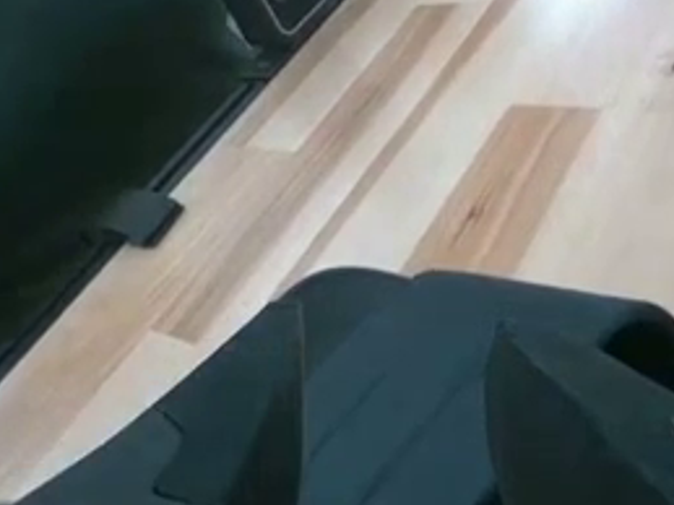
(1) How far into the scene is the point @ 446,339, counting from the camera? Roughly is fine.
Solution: 19 cm
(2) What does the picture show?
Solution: A black gripper is seen over a light wooden surface, with a dark object with a black edge at the upper left.
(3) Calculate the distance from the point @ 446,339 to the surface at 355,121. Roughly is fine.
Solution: 20 cm
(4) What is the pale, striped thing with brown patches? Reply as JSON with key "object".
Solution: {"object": "wooden surface"}
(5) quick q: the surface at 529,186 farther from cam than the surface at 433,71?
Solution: no
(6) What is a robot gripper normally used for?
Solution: It is used to grasp, hold and move objects.
